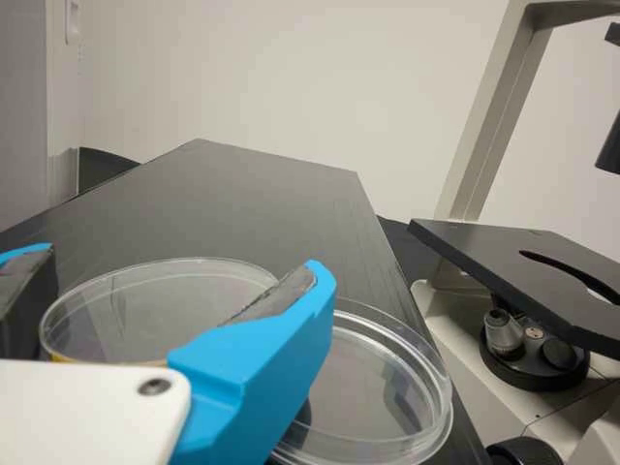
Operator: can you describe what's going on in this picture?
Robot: a gripper is reaching over a dark tabletop with round, clear plastic dishes on it. a microscope with a flat black stage stands on the right. there's a plain pale wall behind everything.
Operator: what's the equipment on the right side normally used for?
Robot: it's used for looking at tiny things, like cells, under magnification.
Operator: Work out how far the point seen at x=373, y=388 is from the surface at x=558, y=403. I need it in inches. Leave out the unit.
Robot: 8.0
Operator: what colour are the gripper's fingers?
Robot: they're bright blue, with dark grey pads on the inside.
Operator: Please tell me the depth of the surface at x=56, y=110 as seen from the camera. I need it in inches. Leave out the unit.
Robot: 18.1
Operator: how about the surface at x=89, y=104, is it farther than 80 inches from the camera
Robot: No.
